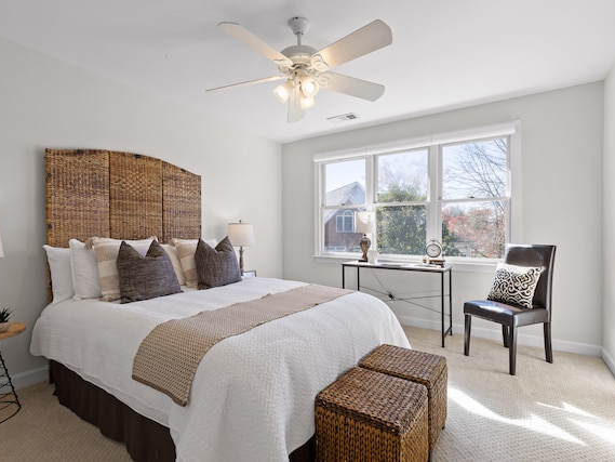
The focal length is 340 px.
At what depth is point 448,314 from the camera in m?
3.95

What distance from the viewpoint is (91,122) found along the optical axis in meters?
2.97

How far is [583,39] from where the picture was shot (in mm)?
2470

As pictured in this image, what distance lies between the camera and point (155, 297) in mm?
2410

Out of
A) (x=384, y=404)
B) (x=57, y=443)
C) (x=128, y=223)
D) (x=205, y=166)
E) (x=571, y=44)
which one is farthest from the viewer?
(x=205, y=166)

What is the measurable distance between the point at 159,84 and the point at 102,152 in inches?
32.4

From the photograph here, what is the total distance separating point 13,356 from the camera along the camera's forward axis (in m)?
2.52

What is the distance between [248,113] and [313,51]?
1.89m

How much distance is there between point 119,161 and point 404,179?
322 centimetres

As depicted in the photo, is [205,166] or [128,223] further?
[205,166]

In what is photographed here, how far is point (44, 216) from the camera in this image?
2.68 meters

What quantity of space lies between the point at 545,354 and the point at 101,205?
168 inches

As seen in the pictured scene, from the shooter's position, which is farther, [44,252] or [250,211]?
[250,211]

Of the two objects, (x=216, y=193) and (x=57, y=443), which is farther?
(x=216, y=193)

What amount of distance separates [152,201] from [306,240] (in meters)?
2.34

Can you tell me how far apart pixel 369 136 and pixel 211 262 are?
2736 millimetres

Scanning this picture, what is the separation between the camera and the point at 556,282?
3.41 meters

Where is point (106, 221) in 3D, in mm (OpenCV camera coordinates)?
(-1795, -87, 2991)

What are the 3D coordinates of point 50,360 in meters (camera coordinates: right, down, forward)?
(-1.92, 0.97, 2.50)

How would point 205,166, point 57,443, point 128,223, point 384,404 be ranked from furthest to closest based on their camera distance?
point 205,166 → point 128,223 → point 57,443 → point 384,404

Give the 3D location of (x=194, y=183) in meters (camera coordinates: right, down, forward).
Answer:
(-1.29, -0.54, 3.83)

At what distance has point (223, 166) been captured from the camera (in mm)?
4282

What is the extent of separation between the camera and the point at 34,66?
103 inches
